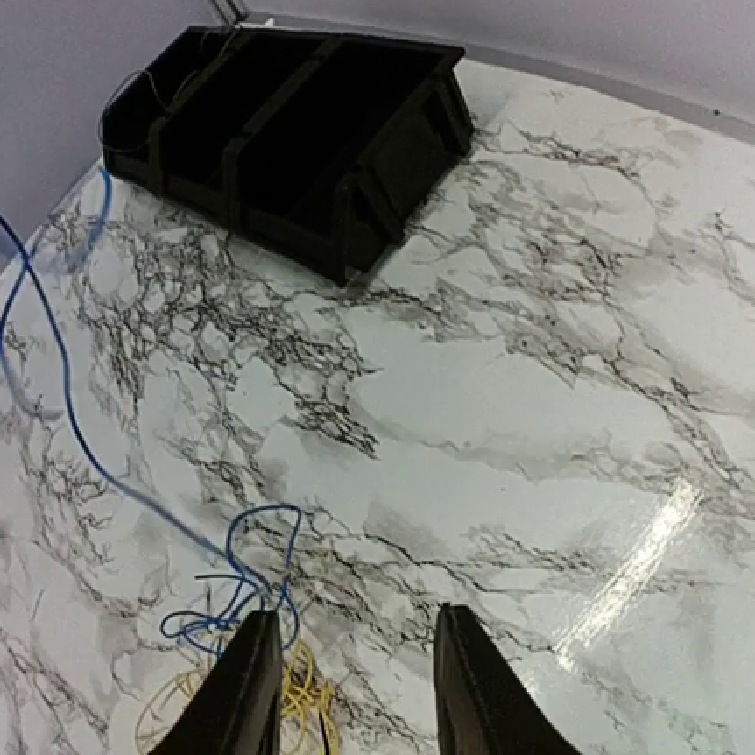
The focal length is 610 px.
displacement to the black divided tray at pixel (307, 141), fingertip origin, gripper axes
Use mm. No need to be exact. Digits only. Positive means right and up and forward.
(-35, +20, +420)
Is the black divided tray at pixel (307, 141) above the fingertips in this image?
yes
